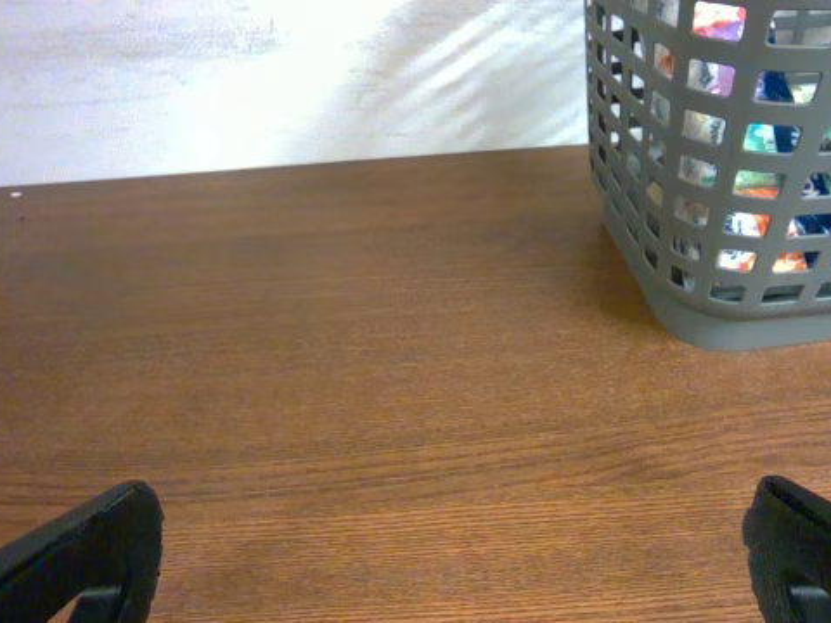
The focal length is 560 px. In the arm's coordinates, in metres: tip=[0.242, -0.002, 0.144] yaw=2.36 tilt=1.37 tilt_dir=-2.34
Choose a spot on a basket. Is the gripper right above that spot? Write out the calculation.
Basket: at (809, 144)
Going straight down, the gripper lands: below the image
Offset right in the image ~ 0.146 m
Offset up in the image ~ 0.184 m
Image right, in the arm's axes = (cos(yaw), sin(yaw)) = (cos(2.36), sin(2.36)) = (-0.710, 0.704)
Image up, in the arm's axes = (-sin(yaw), cos(yaw)) = (-0.704, -0.710)
Move = offset right * image right + offset up * image up = 0.146 * (-0.710, 0.704) + 0.184 * (-0.704, -0.710) = (-0.233, -0.028) m
Target = tip + move = (0.242, -0.002) + (-0.233, -0.028) = (0.009, -0.030) m
Length of the move = sqrt((-0.233)**2 + (-0.028)**2) = 0.235 m
Lined up (within 0.02 m)? 0.235 >= 0.02, so no
